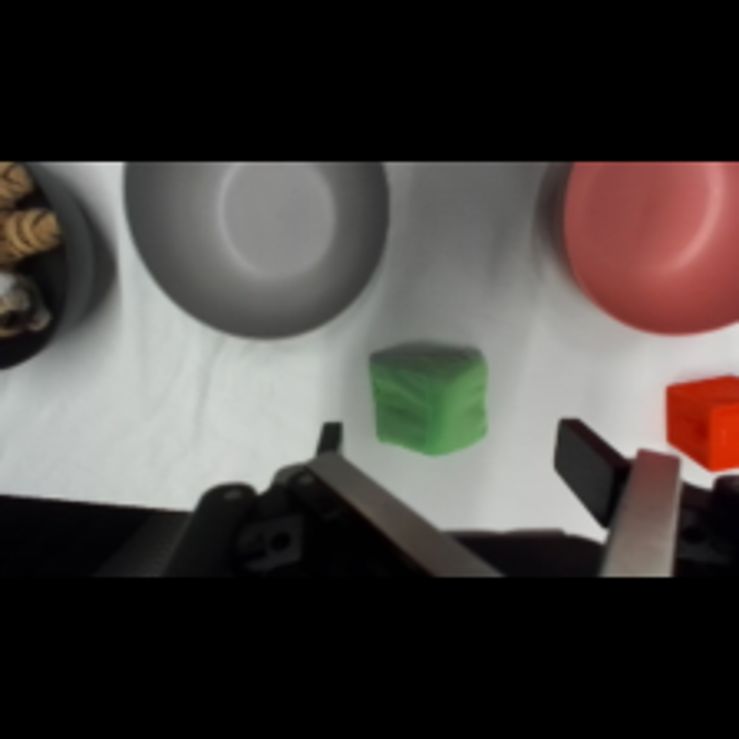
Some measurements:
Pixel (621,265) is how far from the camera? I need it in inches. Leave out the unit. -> 12.3
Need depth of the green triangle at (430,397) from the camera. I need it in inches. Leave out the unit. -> 12.4
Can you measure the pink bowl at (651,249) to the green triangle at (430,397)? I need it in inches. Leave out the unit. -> 8.2
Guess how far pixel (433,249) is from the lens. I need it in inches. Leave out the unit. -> 12.7
